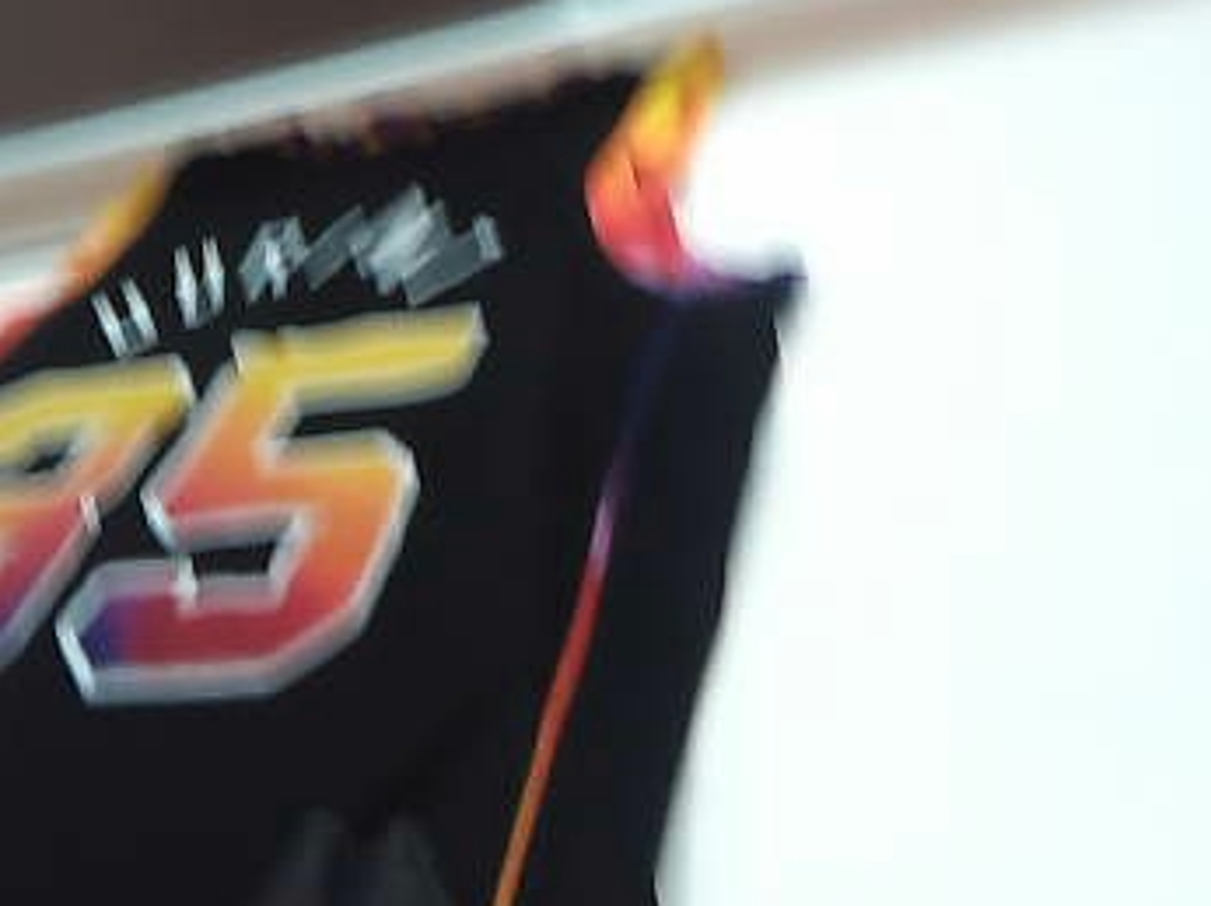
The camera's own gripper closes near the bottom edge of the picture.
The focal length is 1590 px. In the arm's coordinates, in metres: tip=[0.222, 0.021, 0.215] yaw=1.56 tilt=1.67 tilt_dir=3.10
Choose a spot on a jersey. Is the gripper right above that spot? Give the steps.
Jersey: pixel (190, 592)
Spot straight below the gripper: below the image
Gap right in the image: about -0.160 m
Gap up in the image: about 0.317 m
Image right, in the arm's axes = (cos(yaw), sin(yaw)) = (cos(1.56), sin(1.56)) = (0.011, 1.000)
Image up, in the arm's axes = (-sin(yaw), cos(yaw)) = (-1.000, 0.011)
Move = gap right * image right + gap up * image up = -0.160 * (0.011, 1.000) + 0.317 * (-1.000, 0.011) = (-0.319, -0.157) m
Goal = tip + move = (0.222, 0.021) + (-0.319, -0.157) = (-0.097, -0.136) m
Length of the move = sqrt((-0.319)^2 + (-0.157)^2) = 0.356 m
Lined up (within 0.02 m)? 0.356 >= 0.02, so no
